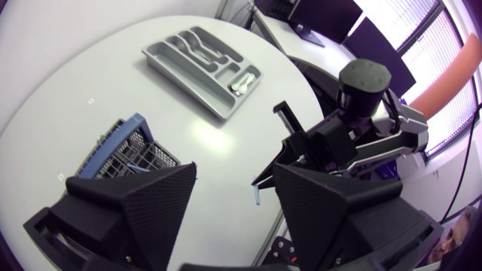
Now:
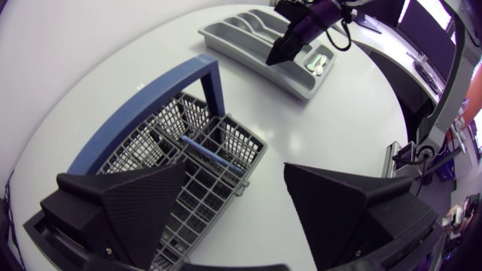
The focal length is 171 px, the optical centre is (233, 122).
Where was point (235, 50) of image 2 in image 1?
[169, 73]
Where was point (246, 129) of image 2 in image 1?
[167, 152]
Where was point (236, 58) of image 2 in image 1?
[170, 78]
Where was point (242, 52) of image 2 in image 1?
[175, 76]
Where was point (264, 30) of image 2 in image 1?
[201, 48]
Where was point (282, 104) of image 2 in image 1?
[204, 121]
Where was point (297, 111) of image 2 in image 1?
[215, 129]
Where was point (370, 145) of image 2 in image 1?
hidden
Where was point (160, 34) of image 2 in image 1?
[110, 45]
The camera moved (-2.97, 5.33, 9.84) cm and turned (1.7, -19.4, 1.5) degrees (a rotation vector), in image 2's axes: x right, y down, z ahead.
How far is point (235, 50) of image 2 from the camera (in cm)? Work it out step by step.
Same point in image 1: (169, 73)
Lens distortion: too large to triangulate
Depth by eye ≈ 39.1 cm
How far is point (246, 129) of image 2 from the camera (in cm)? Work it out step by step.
Same point in image 1: (167, 152)
Lens distortion: too large to triangulate
Depth by eye ≈ 19.5 cm
